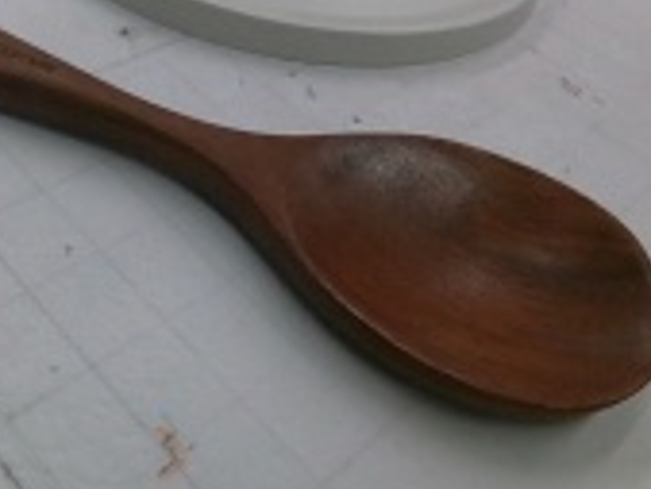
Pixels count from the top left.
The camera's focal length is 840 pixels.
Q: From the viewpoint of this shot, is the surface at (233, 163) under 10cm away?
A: no
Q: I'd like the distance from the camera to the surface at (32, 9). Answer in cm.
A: 24.2cm
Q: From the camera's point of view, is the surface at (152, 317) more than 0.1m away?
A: yes
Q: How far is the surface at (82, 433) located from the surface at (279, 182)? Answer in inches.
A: 3.0in
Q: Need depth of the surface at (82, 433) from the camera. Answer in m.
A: 0.157m
